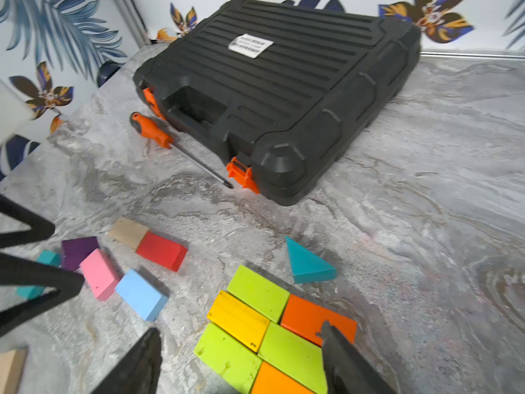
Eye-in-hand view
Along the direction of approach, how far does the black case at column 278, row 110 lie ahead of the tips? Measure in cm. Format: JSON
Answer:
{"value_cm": 22.6}
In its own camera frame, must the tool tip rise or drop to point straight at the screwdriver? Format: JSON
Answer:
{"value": "up"}
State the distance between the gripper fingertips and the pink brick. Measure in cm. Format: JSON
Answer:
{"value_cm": 26.9}
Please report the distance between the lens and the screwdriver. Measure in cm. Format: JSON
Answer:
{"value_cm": 40.9}
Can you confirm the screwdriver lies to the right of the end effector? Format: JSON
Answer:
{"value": false}
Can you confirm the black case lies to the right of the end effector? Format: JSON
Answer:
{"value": true}
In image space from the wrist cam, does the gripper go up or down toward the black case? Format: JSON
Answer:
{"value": "up"}
